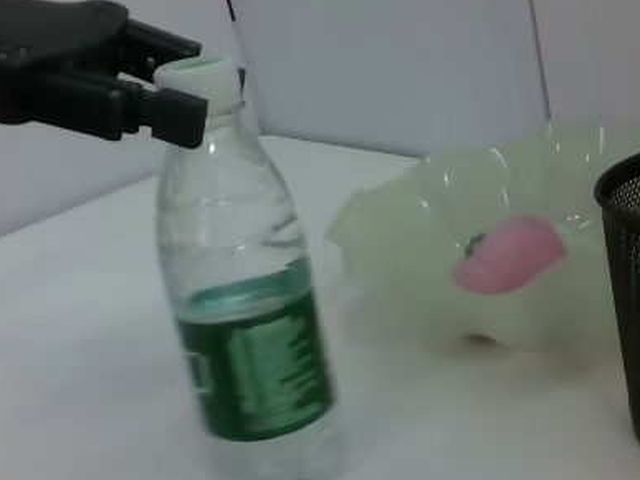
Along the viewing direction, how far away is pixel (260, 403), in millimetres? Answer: It's about 399 millimetres away.
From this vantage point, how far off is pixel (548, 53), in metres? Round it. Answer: That's 0.65 metres.
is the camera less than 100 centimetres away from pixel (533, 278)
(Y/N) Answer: Y.
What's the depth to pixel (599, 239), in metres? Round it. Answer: Looks like 0.58 metres.
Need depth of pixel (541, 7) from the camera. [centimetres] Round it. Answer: Roughly 64 centimetres.
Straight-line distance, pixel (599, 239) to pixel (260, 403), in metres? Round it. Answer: Estimated: 0.26 metres.
